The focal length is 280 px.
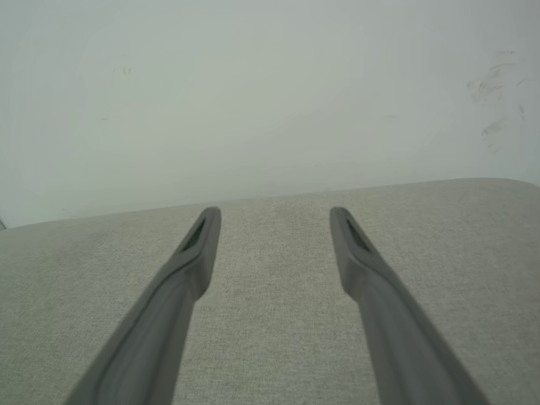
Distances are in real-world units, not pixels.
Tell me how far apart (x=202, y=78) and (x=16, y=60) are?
1.496ft

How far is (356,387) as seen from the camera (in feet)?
0.62

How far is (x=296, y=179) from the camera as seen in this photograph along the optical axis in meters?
0.67

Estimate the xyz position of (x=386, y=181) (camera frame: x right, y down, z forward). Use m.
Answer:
(0.272, -0.050, 0.643)

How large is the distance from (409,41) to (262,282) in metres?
0.52

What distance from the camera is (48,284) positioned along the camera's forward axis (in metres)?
0.35

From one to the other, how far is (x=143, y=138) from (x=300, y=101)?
0.39 metres

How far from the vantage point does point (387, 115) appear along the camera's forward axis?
57.0cm

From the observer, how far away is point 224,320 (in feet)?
0.83

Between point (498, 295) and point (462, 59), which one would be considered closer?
point (498, 295)

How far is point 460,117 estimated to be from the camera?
1.820ft

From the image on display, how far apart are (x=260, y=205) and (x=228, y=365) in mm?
276

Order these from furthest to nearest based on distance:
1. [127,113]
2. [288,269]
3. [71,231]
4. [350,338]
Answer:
[127,113] > [71,231] > [288,269] > [350,338]

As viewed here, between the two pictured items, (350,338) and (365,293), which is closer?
(365,293)

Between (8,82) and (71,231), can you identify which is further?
(8,82)

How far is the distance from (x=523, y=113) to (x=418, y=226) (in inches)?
17.41

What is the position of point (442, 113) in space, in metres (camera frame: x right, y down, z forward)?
(0.354, -0.184, 0.555)

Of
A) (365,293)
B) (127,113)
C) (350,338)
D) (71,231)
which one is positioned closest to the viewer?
(365,293)

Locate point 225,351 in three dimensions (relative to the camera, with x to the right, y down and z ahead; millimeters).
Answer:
(-36, 123, 227)

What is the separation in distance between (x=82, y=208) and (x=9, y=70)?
0.38 m

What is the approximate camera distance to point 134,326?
2.45 inches

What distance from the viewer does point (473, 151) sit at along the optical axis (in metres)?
0.58

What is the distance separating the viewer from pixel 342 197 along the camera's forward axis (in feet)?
1.44
